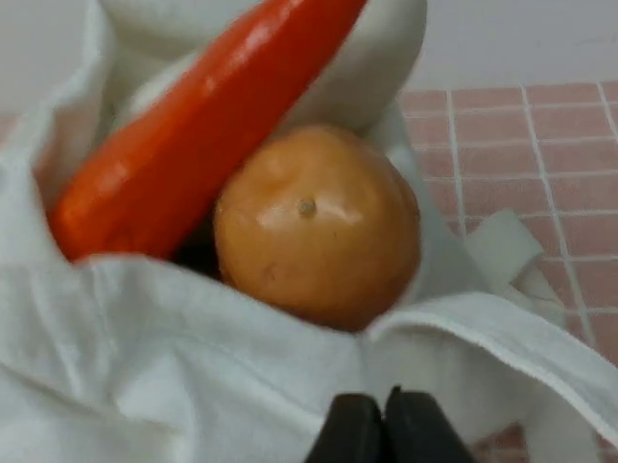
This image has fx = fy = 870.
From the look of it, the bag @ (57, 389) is 0.245 meters from the camera.
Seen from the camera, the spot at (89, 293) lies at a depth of 0.247 meters.
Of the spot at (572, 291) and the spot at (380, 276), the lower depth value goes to the spot at (380, 276).
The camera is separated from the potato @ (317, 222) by 0.246 meters.
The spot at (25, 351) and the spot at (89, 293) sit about 0.023 meters from each other.
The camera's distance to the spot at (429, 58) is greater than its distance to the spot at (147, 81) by 0.269 meters.
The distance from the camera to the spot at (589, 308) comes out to 0.402 meters.
